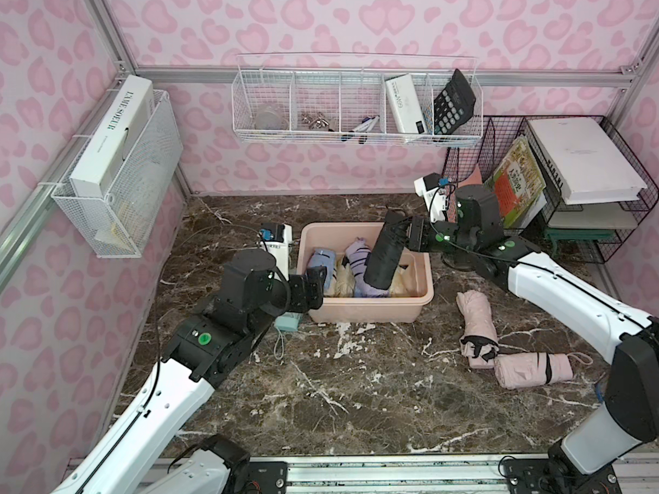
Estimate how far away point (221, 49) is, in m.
0.94
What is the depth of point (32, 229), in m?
0.66
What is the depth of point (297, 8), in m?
0.88
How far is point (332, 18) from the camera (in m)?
0.90
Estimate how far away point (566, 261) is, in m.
1.07
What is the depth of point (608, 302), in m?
0.51
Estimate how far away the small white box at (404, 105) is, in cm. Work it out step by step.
Actual size ≈ 13.1 cm
Edge pixels: (397, 77), (412, 133)
Size in pixels = √((412 − 397)² + (133 − 77)²) = 58 px
Focal length ≈ 410 px
Distance from the camera = focal length × actual size / size in pixels = 410 × 13.1 / 58 = 92.6 cm
